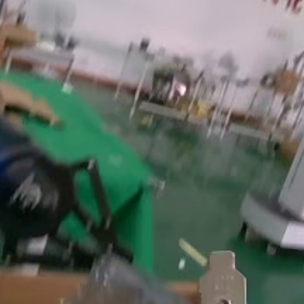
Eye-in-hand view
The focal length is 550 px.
Question: Is the point at x=211, y=158 in excess of 30 feet from the lens?
Answer: No.

Question: What depth does the camera see the point at x=283, y=241 at? Answer in feet.
Answer: 10.9 feet.

Question: Give the depth of the point at x=238, y=102 relative to the camera. Answer in feet.
Answer: 22.4 feet.

Question: Looking at this photo, what's the depth of the point at x=37, y=148? Answer in feet.
Answer: 1.5 feet.

Question: What is the distance between the camera and the point at x=42, y=86? Answer in feet.
Answer: 8.4 feet.

Question: Tell me: the point at x=30, y=100 or the point at x=206, y=104, which is nearer the camera?
Answer: The point at x=30, y=100.

